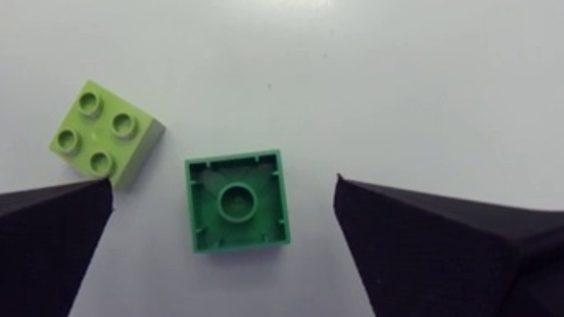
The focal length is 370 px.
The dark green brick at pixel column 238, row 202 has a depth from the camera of 5.0 in.
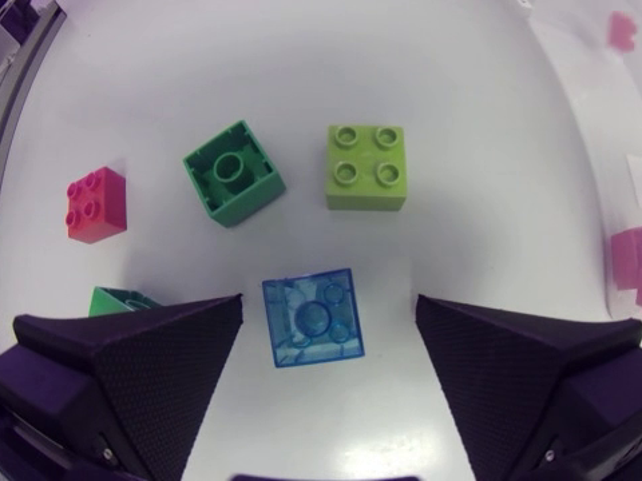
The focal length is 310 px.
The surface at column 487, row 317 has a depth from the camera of 2.6 in.
